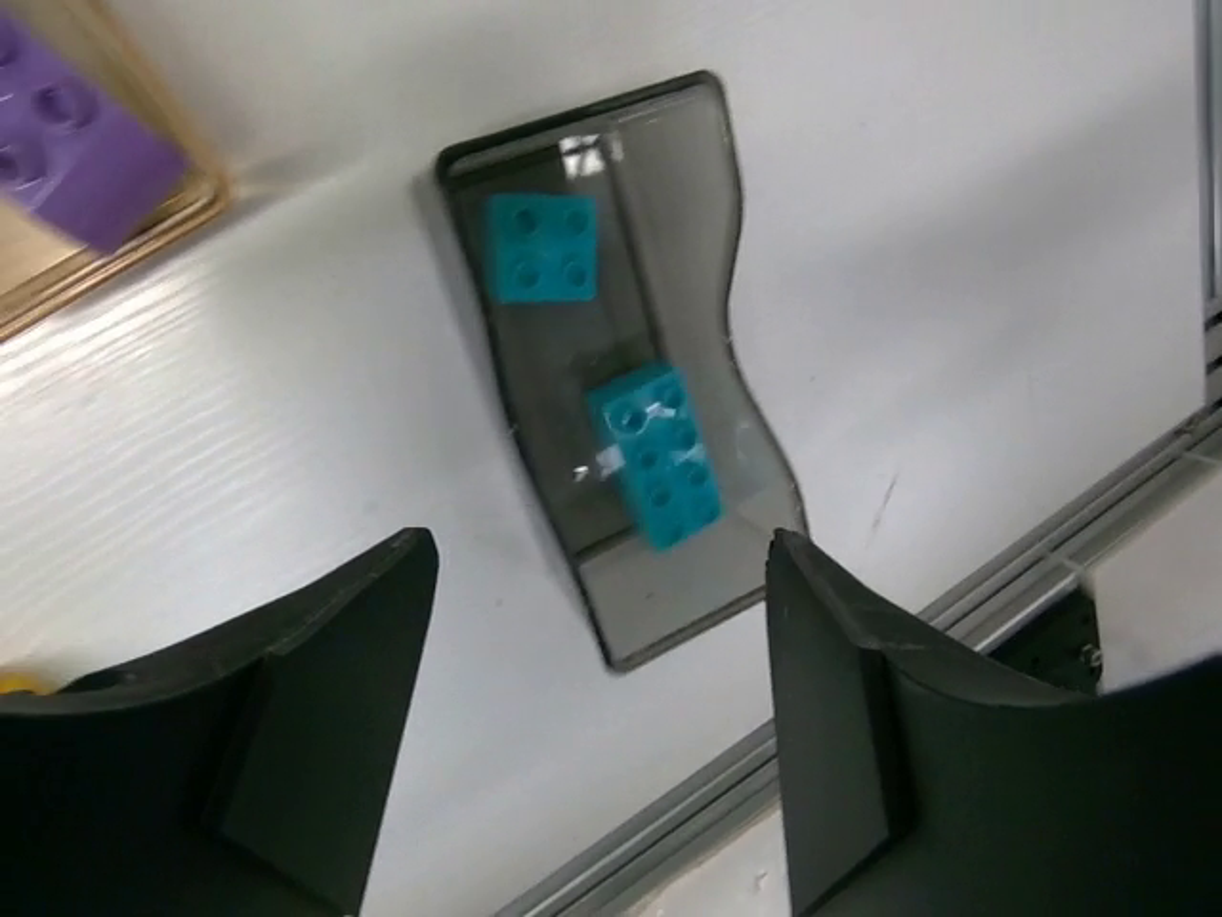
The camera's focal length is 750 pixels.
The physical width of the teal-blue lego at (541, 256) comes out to 0.035 m.
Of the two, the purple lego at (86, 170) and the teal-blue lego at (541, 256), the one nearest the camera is the purple lego.
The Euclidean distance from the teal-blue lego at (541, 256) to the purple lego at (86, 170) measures 0.116 m.
